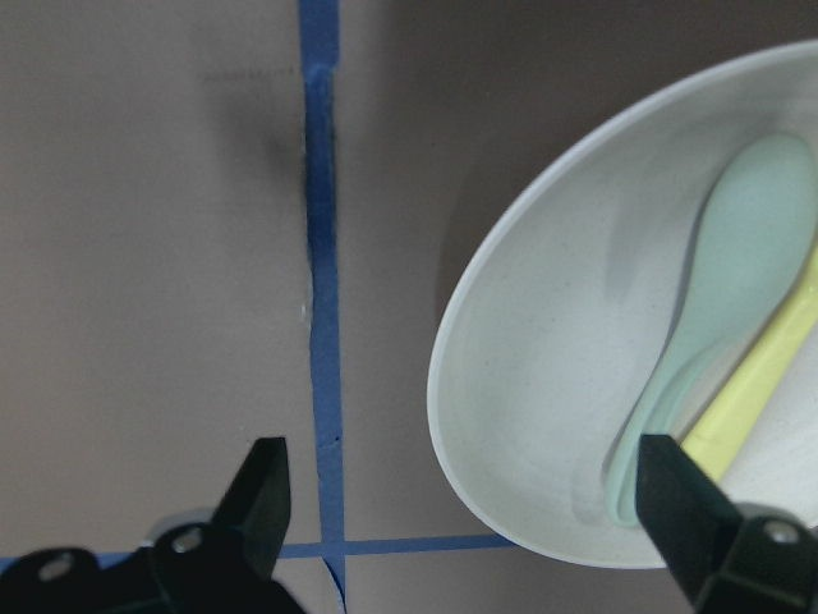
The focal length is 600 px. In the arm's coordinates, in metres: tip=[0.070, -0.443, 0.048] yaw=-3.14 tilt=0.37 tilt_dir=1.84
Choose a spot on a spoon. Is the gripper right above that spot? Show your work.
Spoon: pixel (757, 229)
Where the gripper would land: (448, 378)
Offset right in the image: about 0.095 m
Offset up in the image: about 0.038 m
Image right, in the arm's axes = (cos(yaw), sin(yaw)) = (cos(-3.14), sin(-3.14)) = (-1.000, -0.002)
Image up, in the arm's axes = (-sin(yaw), cos(yaw)) = (0.002, -1.000)
Move = offset right * image right + offset up * image up = 0.095 * (-1.000, -0.002) + 0.038 * (0.002, -1.000) = (-0.095, -0.038) m
Goal = tip + move = (0.070, -0.443) + (-0.095, -0.038) = (-0.025, -0.481) m
Length of the move = sqrt((-0.095)^2 + (-0.038)^2) = 0.102 m
Lined up (within 0.02 m)? 0.102 >= 0.02, so no
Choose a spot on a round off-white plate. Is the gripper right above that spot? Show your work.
Round off-white plate: pixel (555, 326)
Where the gripper would land: (448, 378)
Offset right in the image: about 0.040 m
Offset up in the image: about 0.000 m
Image right, in the arm's axes = (cos(yaw), sin(yaw)) = (cos(-3.14), sin(-3.14)) = (-1.000, -0.002)
Image up, in the arm's axes = (-sin(yaw), cos(yaw)) = (0.002, -1.000)
Move = offset right * image right + offset up * image up = 0.040 * (-1.000, -0.002) + 0.000 * (0.002, -1.000) = (-0.040, 0.000) m
Goal = tip + move = (0.070, -0.443) + (-0.040, 0.000) = (0.030, -0.443) m
Length of the move = sqrt((-0.040)^2 + 0.000^2) = 0.040 m
Lined up (within 0.02 m)? 0.040 >= 0.02, so no
